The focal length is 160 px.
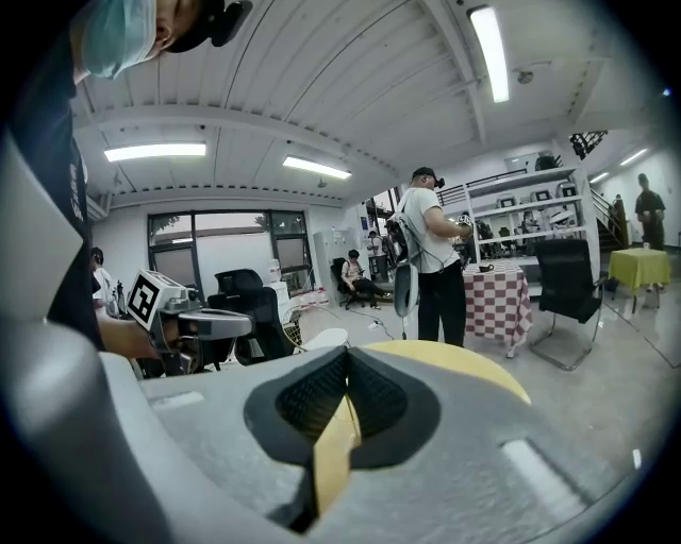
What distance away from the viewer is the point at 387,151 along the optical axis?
274.9 centimetres

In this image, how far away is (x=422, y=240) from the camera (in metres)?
1.14

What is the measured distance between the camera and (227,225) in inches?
128.49

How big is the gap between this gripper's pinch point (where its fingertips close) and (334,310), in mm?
3682

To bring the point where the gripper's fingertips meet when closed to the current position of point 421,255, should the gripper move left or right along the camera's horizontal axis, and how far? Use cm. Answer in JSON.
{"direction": "right", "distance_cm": 61.1}

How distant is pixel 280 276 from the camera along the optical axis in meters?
3.38

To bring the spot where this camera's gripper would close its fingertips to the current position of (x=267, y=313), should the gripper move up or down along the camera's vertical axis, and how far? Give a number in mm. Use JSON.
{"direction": "down", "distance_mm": 289}

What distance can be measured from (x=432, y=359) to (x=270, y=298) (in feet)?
3.37

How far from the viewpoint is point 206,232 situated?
9.726 feet

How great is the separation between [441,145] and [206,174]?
4631mm

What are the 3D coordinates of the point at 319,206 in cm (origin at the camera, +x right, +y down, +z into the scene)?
(-68.6, -184.3, 461.8)

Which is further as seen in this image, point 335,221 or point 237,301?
point 335,221

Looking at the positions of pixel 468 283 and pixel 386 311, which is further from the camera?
pixel 386 311

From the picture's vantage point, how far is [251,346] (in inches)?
43.70

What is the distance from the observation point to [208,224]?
297.8cm

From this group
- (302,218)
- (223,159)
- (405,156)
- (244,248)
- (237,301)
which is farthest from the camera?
(302,218)

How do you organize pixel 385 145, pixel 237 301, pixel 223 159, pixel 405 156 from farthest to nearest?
1. pixel 405 156
2. pixel 385 145
3. pixel 223 159
4. pixel 237 301

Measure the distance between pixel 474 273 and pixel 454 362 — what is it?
1182mm

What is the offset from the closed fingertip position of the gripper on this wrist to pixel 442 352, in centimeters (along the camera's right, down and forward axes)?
(34.6, 23.5, 35.6)

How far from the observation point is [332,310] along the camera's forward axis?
12.129ft

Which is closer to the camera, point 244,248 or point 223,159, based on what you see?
point 223,159

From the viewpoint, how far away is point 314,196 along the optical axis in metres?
4.38

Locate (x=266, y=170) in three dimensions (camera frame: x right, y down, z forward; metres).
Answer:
(-1.488, -1.912, 2.701)

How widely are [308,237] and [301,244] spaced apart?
0.28 metres

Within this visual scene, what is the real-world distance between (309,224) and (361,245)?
5.581 ft

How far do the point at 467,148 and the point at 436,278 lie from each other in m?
3.46

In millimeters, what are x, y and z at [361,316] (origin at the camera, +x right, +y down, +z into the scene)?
(357, 927, 3023)
